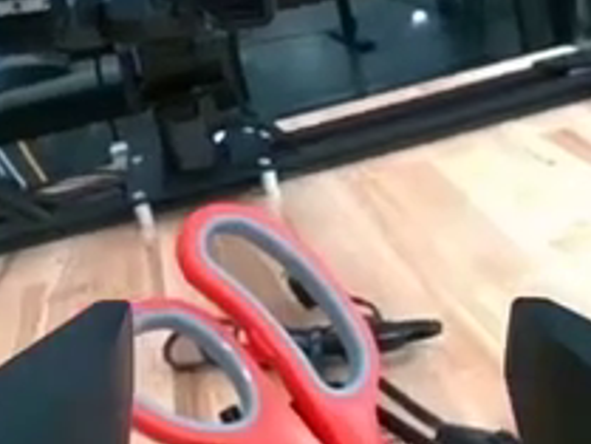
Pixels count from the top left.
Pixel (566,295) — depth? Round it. 51 cm.
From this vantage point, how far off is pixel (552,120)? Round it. 76 cm.
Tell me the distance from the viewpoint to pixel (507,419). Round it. 42 cm.
